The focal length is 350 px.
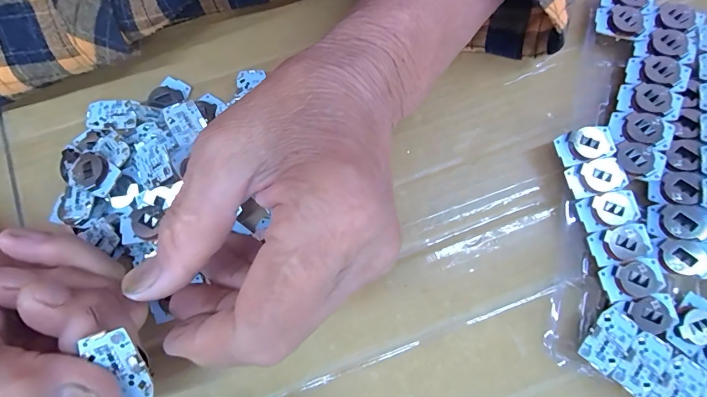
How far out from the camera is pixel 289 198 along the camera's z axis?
10.1 cm

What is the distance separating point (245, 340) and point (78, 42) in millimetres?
181

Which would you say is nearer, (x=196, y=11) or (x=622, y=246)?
(x=622, y=246)

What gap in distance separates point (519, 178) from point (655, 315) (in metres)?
0.093

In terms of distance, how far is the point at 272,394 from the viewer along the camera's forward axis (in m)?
0.186

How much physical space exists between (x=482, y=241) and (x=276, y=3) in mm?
191

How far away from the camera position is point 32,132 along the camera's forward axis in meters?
0.211

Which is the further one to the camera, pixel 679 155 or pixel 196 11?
pixel 196 11

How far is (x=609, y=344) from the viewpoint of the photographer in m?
0.174

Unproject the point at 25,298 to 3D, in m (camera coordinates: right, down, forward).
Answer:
(-0.119, 0.036, 0.128)

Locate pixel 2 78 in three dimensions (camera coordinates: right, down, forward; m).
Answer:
(-0.184, -0.063, 0.186)

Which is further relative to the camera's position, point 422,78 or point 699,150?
point 699,150

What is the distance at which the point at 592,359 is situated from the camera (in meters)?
0.174

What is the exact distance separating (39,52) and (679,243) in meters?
0.341

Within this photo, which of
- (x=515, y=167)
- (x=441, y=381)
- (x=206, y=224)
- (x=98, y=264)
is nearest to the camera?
(x=206, y=224)

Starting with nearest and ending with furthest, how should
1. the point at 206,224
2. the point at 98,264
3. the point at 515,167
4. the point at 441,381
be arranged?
1. the point at 206,224
2. the point at 98,264
3. the point at 441,381
4. the point at 515,167

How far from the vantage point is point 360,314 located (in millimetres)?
190

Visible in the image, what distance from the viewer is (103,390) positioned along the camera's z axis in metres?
0.120

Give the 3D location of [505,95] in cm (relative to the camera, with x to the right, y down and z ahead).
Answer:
(9.3, -6.3, 21.6)

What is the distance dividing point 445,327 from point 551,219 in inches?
3.29

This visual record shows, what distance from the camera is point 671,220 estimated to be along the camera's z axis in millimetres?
182

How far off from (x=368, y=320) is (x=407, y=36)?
0.141m

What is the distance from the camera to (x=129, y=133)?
0.672ft
